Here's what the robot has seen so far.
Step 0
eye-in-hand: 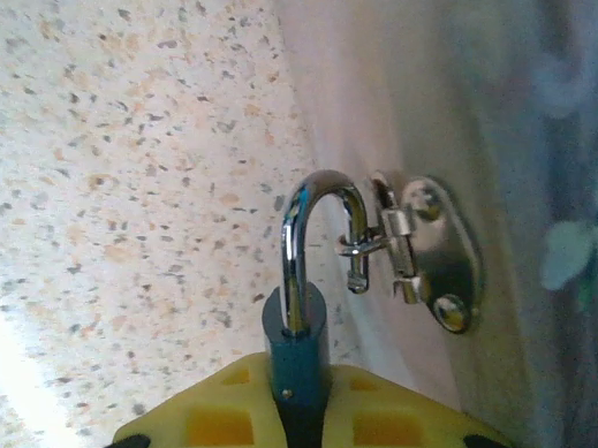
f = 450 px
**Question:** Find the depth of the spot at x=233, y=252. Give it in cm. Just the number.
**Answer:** 13.4

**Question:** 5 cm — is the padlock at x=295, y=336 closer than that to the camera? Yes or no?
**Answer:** no

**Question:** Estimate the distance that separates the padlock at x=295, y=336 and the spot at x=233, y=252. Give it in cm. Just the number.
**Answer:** 6.3

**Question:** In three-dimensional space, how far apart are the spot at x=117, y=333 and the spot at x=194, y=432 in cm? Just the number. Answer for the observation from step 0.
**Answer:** 7.3

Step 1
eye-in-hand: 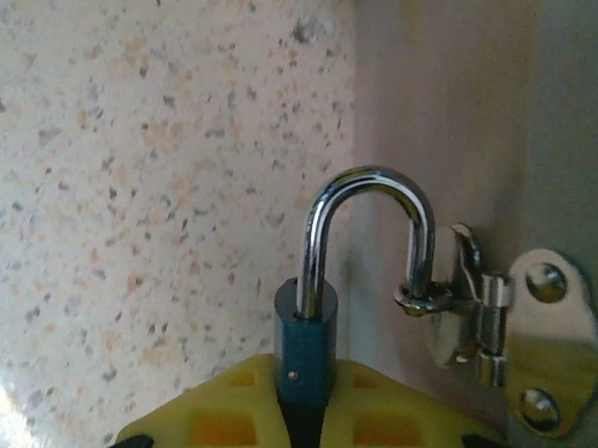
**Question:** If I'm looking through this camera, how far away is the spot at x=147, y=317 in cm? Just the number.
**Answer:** 11.6

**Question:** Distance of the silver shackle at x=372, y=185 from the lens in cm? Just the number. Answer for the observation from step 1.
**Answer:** 7.2

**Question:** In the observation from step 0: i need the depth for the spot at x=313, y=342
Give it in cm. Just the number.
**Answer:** 7.4

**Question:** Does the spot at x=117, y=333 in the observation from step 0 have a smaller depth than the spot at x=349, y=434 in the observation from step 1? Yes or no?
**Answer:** no

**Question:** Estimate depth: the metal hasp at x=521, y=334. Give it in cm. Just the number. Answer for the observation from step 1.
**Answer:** 5.9

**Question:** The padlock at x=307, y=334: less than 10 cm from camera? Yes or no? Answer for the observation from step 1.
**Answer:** yes

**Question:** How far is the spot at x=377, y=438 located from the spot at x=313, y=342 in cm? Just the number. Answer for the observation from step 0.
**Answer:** 1.8

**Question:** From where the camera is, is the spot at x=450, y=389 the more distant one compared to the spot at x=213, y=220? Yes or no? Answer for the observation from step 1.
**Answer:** no

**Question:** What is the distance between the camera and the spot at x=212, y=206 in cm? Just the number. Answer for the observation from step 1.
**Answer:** 11.7

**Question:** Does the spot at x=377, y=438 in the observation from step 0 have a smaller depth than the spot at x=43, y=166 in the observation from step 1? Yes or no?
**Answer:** yes

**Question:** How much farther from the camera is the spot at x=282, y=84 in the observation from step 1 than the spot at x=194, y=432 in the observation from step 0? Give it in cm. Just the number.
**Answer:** 5.1

